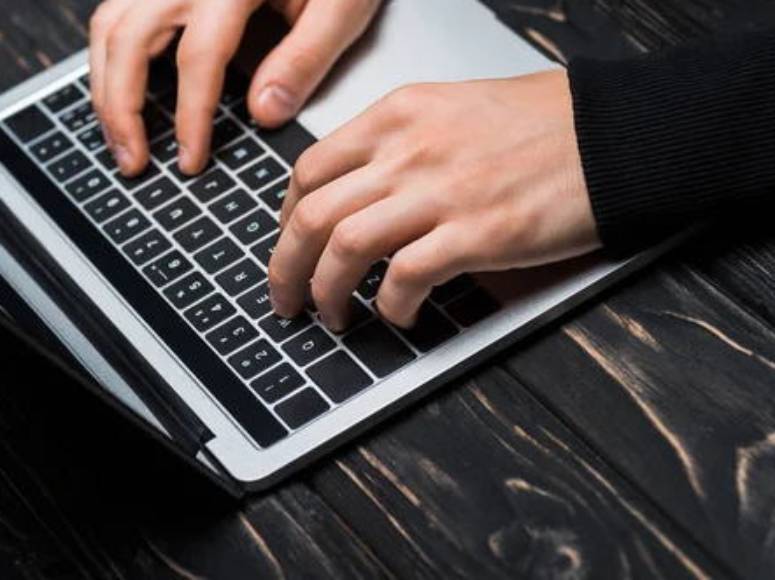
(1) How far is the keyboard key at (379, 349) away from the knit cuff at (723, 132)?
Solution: 6.1 inches.
